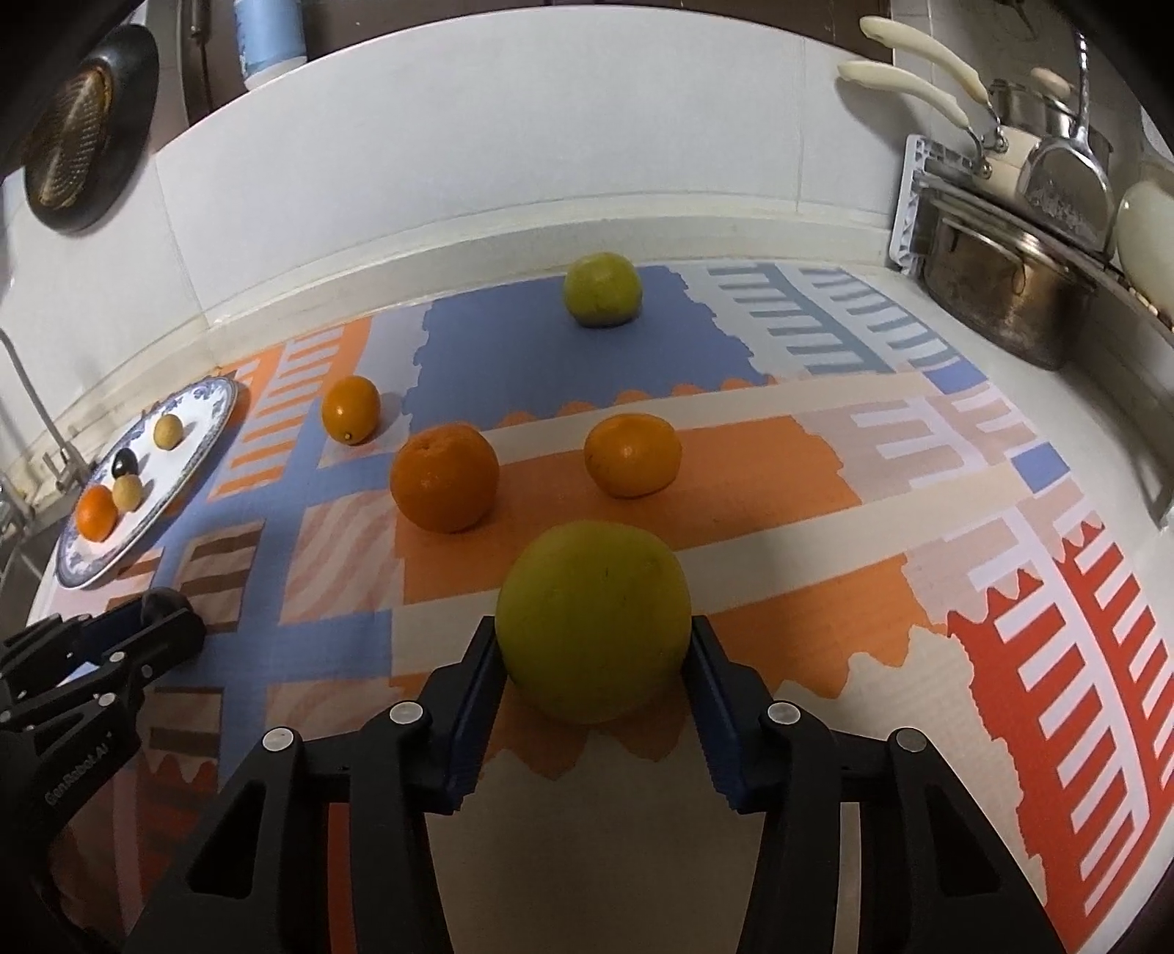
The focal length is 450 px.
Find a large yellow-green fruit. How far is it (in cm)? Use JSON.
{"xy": [593, 604], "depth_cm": 8.8}
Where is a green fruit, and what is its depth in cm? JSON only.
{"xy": [601, 289], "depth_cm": 24.1}
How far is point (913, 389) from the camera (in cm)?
21.4
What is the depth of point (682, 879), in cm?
8.3
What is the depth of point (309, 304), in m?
0.305
